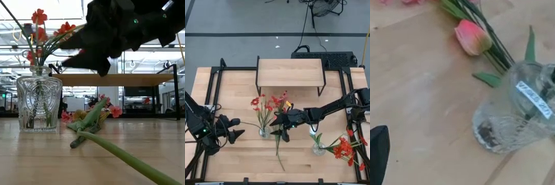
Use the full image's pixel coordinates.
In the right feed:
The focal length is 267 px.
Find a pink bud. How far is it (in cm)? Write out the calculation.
Location: (472, 35)
Edge pixels: (458, 24), (484, 50)
Apparent size = √((484 − 458)² + (50 − 24)²) = 37 px
Physical size ≈ 4.4 cm
Distance = focal length × physical size ÷ apparent size = 267 × 4.4 ÷ 37 = 31.8 cm
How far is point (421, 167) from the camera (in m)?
0.224
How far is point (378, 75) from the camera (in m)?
0.252
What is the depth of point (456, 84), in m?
0.293
